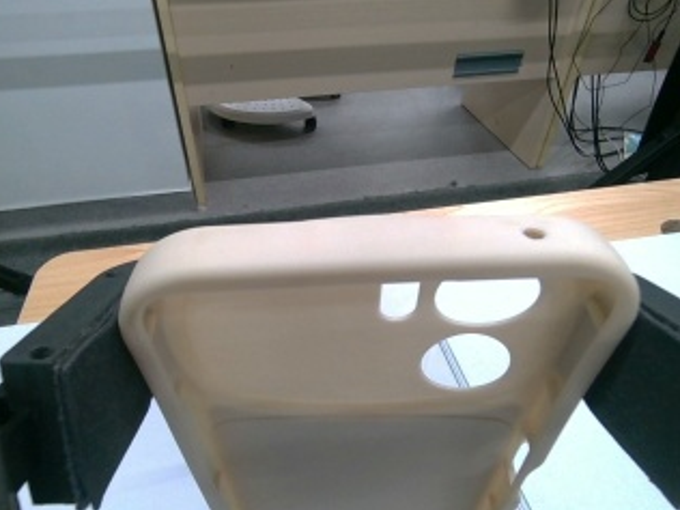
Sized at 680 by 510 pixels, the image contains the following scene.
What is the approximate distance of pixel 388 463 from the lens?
0.333 feet

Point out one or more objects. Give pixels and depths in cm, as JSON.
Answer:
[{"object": "cream phone case", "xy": [373, 308], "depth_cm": 7.6}]

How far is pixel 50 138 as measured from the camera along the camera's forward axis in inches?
46.61

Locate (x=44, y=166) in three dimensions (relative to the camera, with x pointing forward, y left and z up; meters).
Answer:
(1.229, 0.816, 0.244)

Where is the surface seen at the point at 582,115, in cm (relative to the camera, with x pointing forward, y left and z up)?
(159.1, -80.3, 46.6)

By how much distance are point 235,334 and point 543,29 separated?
1.557 metres

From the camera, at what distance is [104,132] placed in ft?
3.964

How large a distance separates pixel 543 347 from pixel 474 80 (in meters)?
1.499

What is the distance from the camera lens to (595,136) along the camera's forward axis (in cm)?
166.0

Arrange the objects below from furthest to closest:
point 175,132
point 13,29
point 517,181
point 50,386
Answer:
point 517,181 → point 175,132 → point 13,29 → point 50,386

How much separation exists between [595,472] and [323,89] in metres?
1.253

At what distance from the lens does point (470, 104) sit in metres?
2.031

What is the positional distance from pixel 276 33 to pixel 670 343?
1.287m

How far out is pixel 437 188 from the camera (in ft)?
5.205

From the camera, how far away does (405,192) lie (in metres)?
1.557

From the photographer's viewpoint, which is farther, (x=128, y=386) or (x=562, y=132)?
(x=562, y=132)

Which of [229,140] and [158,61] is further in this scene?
[229,140]

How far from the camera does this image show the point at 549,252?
66 mm
